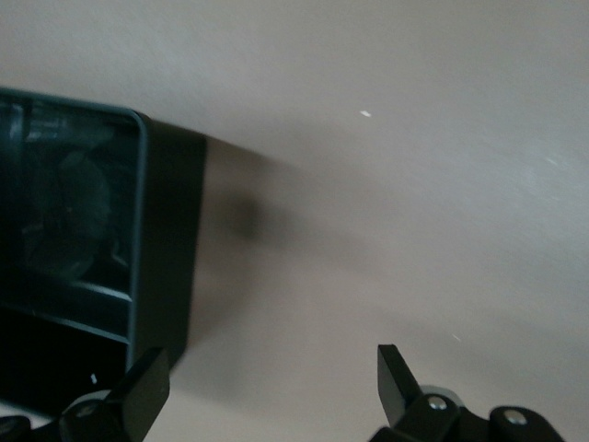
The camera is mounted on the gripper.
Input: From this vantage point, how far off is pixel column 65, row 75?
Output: 32.3cm
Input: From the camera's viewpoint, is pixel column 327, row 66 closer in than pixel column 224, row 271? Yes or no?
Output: Yes
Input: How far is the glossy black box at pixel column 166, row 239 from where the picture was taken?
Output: 25.1cm
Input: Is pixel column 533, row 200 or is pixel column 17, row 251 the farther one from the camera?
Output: Pixel column 17, row 251
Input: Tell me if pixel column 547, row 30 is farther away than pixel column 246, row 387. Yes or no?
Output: No
